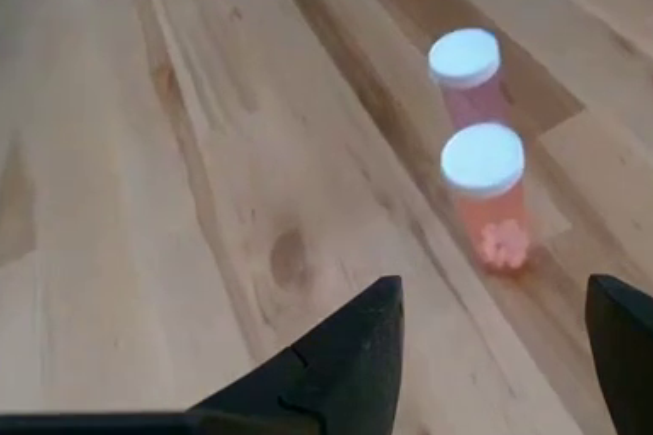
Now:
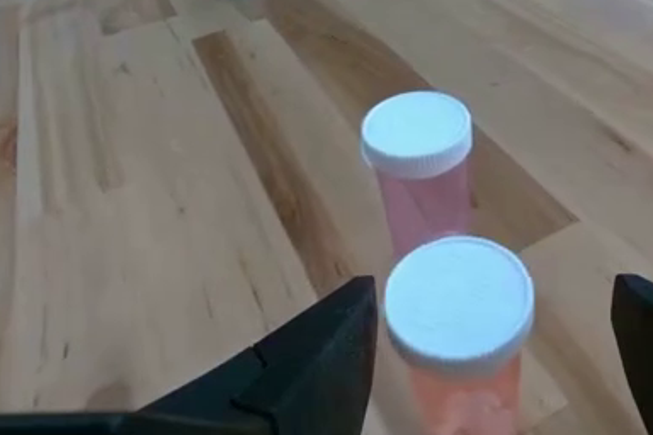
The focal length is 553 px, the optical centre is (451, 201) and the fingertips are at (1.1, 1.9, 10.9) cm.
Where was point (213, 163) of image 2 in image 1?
[319, 85]
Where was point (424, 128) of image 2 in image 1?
[471, 53]
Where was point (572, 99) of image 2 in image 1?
[586, 9]
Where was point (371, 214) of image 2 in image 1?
[438, 112]
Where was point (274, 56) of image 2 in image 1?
out of view
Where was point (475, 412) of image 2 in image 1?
[504, 231]
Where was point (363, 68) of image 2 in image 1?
out of view
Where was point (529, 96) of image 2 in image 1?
[554, 9]
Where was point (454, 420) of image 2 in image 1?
[492, 238]
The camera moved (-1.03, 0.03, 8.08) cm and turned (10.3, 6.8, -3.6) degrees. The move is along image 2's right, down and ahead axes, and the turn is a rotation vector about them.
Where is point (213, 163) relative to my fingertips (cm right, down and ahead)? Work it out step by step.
Match in image 1: (319, 85)
Lens distortion: small
Without the rotation = (319, 85) rotated by (-10.3, -6.8, 3.6) degrees = (256, 174)
Parallax in x = 256 - 213 = 43 px
Pixels from centre = 256 - 451 = -195 px
Depth = (focal length * move right - pixels from centre * move ahead) / parallax = (553 * (-1.03) - (-195) * 8.08) / 43 = (-569.59 - (-1575.6)) / 43 = 1006.01 / 43 = 23.4 cm
Right of the camera = (x - centre x) * depth / focal length = (213 - 451) * 23.4 / 553 = -10.1 cm
Down from the camera = (y - centre y) * depth / focal length = (163 - 201) * 23.4 / 553 = -1.6 cm
From the fingertips = (right, down, depth) - fingertips = (-10.1, -1.6, 23.4) - (1.1, 1.9, 10.9) = (-11.2, -3.5, 12.5) cm
Between the fingers? no
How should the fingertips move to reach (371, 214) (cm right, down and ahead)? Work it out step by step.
Match in image 1: (438, 112)
Lens distortion: small
Without the rotation = (438, 112) rotated by (-10.3, -6.8, 3.6) degrees = (375, 209)
Parallax in y = 209 - 214 = -5 px, too small to triangulate
Estimated depth ~ 20.0 cm
Right of the camera = (x - centre x) * depth / focal length = (371 - 451) * 20.0 / 553 = -2.9 cm
Down from the camera = (y - centre y) * depth / focal length = (214 - 201) * 20.0 / 553 = 0.5 cm
From the fingertips = (right, down, depth) - fingertips = (-2.9, 0.5, 20.0) - (1.1, 1.9, 10.9) = (-4.0, -1.4, 9.1) cm
Between the fingers? no
